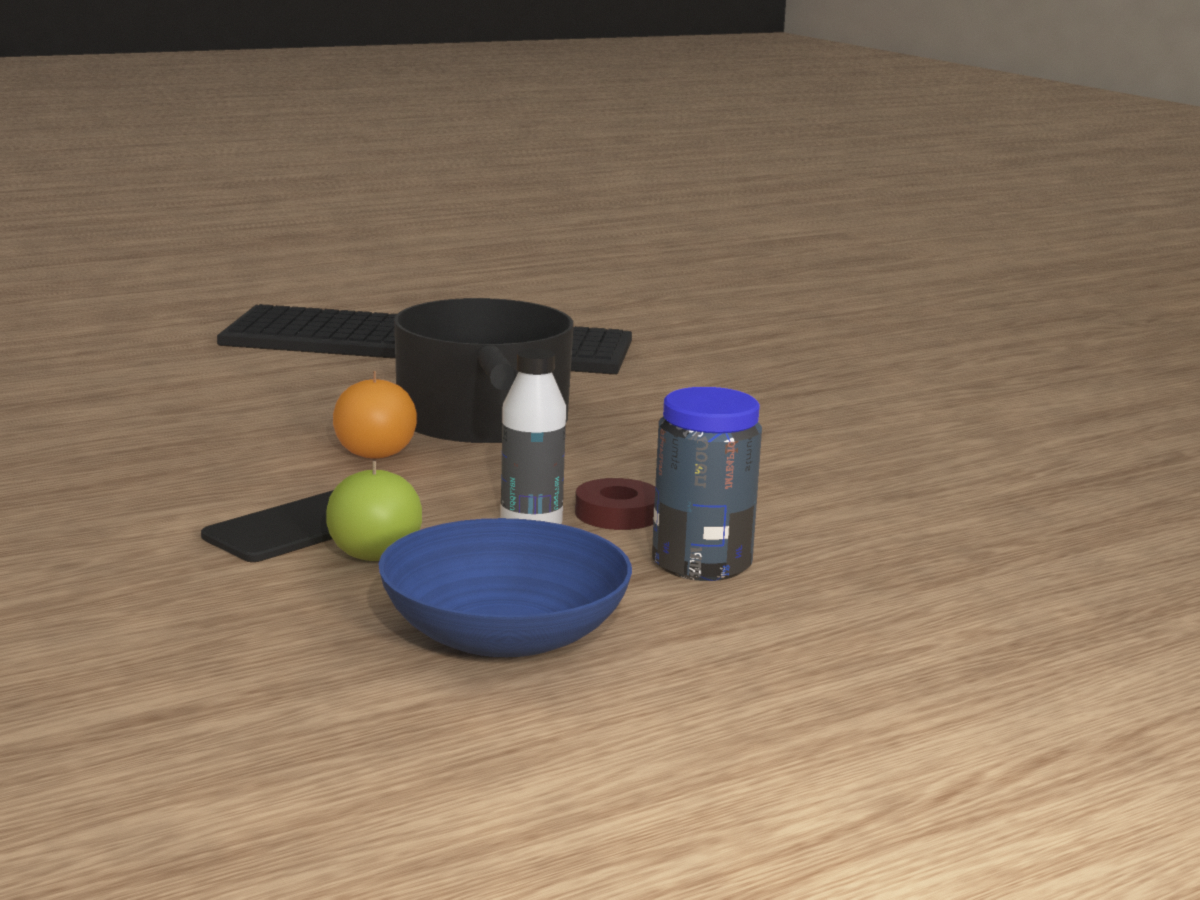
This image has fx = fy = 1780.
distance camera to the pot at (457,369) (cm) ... 162
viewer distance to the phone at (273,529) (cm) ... 140
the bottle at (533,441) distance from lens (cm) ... 141
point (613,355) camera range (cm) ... 188
